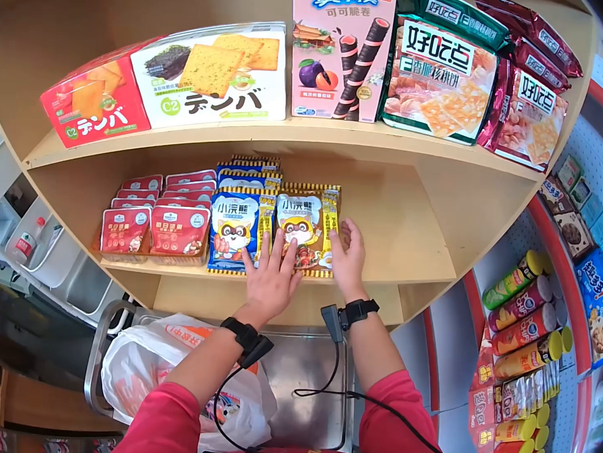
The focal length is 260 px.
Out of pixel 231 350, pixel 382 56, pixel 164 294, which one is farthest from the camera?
pixel 164 294

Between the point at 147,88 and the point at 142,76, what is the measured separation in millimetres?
15

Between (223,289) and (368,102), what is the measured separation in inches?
25.69

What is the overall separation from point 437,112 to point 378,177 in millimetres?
465

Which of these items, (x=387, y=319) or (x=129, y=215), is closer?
(x=129, y=215)

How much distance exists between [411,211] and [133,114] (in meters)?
0.615

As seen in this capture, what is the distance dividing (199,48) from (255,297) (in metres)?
0.379

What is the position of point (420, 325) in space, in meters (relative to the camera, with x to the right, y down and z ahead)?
(0.498, 0.399, 0.913)

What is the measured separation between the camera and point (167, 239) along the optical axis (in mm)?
461

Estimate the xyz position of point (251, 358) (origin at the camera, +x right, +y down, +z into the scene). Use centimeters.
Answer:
(-8.0, 22.2, 38.3)

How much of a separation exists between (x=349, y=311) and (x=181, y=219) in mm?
370

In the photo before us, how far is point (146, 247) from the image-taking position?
1.459 ft

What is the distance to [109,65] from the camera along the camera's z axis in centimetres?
15.7

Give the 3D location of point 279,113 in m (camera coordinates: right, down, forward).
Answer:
(-0.019, -0.109, 0.230)

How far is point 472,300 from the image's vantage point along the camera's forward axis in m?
0.616

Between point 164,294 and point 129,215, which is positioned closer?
point 129,215

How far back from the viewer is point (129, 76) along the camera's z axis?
172 mm

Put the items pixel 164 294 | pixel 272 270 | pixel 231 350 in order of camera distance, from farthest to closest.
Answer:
pixel 164 294 > pixel 272 270 > pixel 231 350

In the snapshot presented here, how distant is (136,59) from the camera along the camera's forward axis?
162 mm

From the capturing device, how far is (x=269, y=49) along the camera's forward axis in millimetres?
177

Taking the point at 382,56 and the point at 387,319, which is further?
the point at 387,319

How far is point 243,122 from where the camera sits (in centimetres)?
23.5

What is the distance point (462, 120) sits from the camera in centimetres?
22.1
